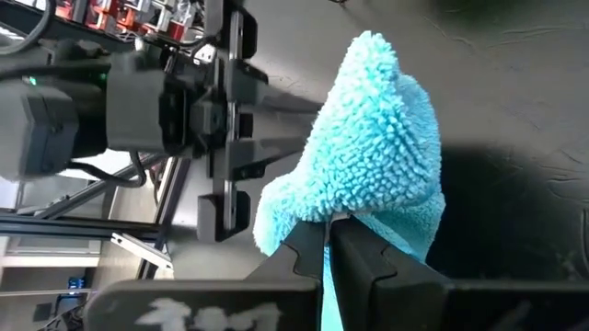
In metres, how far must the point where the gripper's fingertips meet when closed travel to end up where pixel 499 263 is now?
0.116

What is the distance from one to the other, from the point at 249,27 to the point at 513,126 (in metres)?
0.211

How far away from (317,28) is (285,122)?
11.6 cm

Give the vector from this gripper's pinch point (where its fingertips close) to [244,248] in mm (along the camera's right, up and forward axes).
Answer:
(-75, -86, 270)

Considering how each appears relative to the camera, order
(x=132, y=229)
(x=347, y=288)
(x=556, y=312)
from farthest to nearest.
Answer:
(x=132, y=229) → (x=347, y=288) → (x=556, y=312)

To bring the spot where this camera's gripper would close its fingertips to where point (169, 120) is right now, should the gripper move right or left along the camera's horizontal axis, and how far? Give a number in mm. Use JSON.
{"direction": "left", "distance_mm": 96}

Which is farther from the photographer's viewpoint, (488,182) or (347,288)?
(488,182)

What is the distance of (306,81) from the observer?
1.129 feet

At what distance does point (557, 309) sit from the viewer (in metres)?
0.035

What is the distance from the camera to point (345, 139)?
3.79 inches

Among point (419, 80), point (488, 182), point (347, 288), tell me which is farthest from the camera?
point (419, 80)

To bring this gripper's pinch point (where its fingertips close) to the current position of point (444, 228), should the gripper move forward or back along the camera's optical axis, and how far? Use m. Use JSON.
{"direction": "forward", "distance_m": 0.077}

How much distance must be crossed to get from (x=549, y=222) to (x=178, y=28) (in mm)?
2200

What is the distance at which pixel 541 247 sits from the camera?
0.146 meters

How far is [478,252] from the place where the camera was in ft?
0.553

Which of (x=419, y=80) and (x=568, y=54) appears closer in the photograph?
(x=568, y=54)

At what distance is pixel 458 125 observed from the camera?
19.2 cm

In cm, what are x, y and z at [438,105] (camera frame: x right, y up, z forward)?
(10.0, 4.3, 20.6)

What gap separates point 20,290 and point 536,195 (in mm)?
5991

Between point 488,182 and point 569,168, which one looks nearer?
point 569,168

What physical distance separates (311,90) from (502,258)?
24.0cm

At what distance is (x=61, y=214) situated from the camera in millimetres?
548

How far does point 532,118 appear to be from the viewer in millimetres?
160

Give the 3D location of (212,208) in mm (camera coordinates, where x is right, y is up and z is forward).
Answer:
(-63, -32, 227)

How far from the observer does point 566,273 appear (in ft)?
0.452

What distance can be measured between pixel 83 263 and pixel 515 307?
5.914 m

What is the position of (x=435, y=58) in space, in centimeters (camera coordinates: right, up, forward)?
(10.2, 7.9, 21.5)
